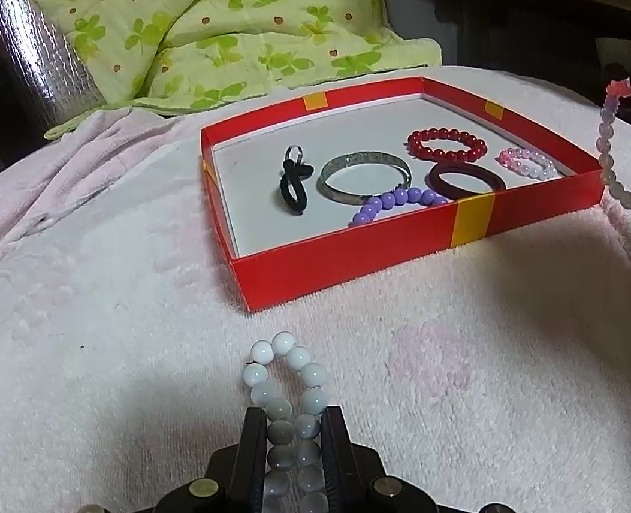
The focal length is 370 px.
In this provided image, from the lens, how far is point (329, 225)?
21.9 cm

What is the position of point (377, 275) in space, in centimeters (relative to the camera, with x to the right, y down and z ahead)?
(3.2, 0.9, 18.5)

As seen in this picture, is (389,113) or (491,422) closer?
(491,422)

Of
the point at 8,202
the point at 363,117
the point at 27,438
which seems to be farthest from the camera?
the point at 8,202

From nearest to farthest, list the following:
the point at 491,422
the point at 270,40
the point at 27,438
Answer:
the point at 491,422
the point at 27,438
the point at 270,40

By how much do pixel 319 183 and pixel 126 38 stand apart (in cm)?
74.1

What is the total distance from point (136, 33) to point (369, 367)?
86.5 centimetres

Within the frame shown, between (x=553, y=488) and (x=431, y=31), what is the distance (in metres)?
1.155

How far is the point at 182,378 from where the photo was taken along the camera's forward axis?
0.159 m

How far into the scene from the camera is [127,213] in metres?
0.312

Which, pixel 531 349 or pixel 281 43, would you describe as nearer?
pixel 531 349

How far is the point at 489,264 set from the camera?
0.583 ft

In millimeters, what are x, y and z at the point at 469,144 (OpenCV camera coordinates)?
(129, -99, 281)

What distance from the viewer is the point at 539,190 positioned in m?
0.183

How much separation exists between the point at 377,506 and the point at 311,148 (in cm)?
29.1

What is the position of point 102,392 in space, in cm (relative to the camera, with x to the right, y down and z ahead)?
(-11.2, 6.8, 15.9)

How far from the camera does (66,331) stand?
203 mm

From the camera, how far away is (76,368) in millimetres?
176

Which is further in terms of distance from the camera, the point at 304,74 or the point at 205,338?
the point at 304,74

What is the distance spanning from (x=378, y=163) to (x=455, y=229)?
107mm

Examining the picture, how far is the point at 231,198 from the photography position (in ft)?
0.897

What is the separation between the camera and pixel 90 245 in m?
0.286

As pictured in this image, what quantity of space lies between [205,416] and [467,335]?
119 mm
